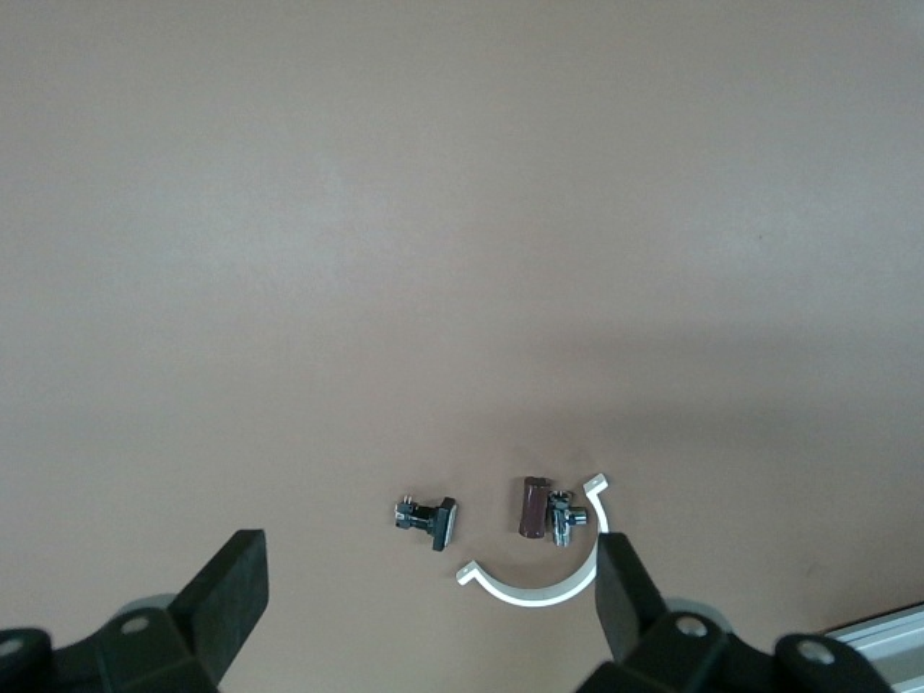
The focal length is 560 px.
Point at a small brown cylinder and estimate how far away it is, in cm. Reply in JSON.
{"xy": [537, 487], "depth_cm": 60.1}
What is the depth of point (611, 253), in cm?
59.2
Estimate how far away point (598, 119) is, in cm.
57.5
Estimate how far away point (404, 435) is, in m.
0.620
